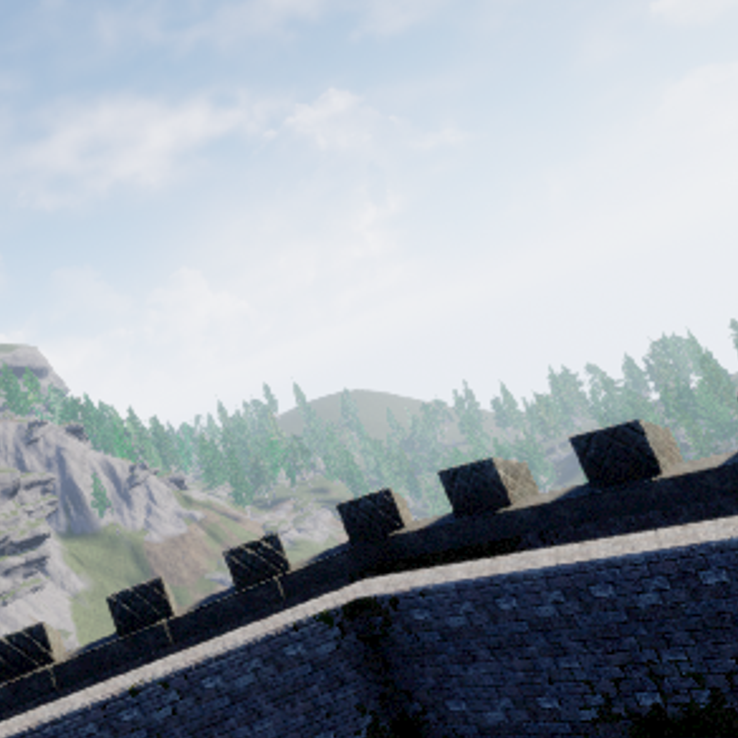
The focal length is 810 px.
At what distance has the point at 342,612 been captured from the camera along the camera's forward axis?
1498 centimetres

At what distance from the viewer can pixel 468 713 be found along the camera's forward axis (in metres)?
14.4

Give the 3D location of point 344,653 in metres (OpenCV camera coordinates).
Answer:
(-0.62, 4.92, 14.93)

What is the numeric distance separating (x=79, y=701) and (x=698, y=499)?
1140 centimetres

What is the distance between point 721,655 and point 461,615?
3.59m

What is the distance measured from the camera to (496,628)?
1380 cm

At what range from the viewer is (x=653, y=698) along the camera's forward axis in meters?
12.8

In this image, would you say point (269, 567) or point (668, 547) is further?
point (269, 567)

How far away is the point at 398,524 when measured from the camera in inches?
768

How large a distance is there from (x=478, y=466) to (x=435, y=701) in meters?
5.13

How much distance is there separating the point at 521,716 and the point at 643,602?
288 centimetres

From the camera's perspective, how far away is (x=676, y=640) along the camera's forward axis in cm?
1249

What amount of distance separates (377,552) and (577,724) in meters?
6.75

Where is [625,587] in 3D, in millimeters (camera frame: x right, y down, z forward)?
(3335, 2975, 12676)

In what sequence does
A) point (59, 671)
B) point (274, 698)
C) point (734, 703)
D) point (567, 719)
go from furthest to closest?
point (59, 671), point (274, 698), point (567, 719), point (734, 703)

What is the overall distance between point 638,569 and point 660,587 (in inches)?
12.9

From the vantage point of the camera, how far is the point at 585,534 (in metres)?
17.1

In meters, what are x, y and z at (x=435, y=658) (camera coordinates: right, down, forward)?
(0.88, 4.72, 14.47)

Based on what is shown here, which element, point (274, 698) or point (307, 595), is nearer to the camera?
point (274, 698)

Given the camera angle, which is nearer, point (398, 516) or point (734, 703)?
point (734, 703)

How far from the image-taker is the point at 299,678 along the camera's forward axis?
14.7m

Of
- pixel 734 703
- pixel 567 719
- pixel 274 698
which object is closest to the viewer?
pixel 734 703

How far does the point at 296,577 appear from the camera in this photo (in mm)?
19006
